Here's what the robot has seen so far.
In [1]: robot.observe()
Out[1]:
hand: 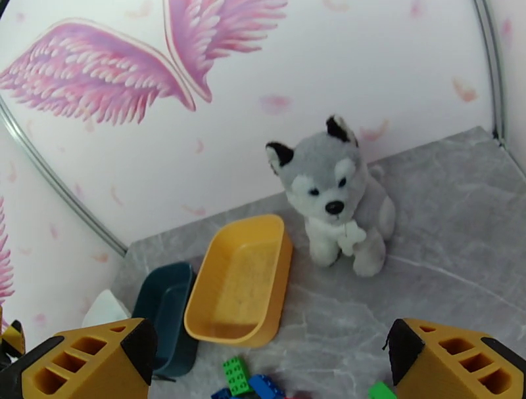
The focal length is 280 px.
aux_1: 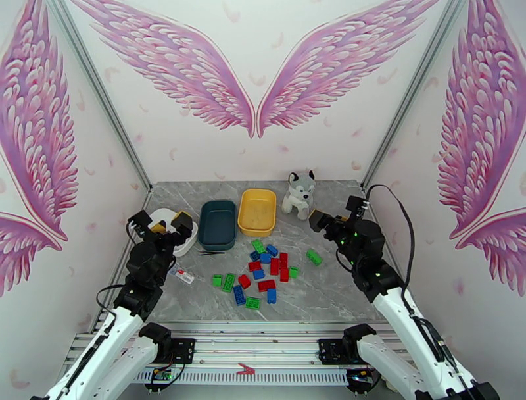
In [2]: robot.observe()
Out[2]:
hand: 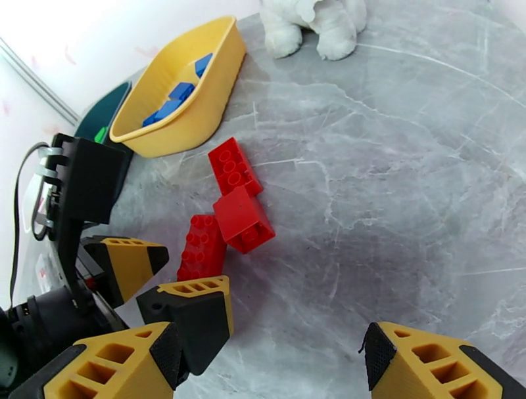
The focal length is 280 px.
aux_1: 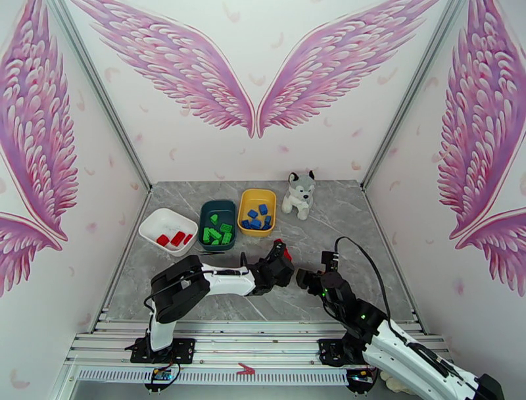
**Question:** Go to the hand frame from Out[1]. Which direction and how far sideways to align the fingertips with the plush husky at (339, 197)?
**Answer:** Right: 76 mm.

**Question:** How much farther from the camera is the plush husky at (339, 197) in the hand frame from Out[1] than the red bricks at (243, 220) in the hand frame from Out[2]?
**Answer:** 101 mm.

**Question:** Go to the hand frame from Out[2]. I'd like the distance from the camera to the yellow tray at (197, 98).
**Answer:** 268 mm.

